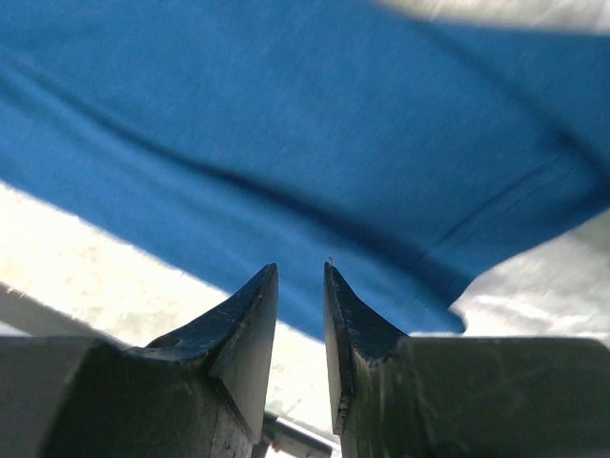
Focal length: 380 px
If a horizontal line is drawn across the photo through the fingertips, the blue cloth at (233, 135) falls above it.
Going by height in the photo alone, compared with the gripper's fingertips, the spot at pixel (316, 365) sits lower.
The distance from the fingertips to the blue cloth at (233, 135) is 6 cm.
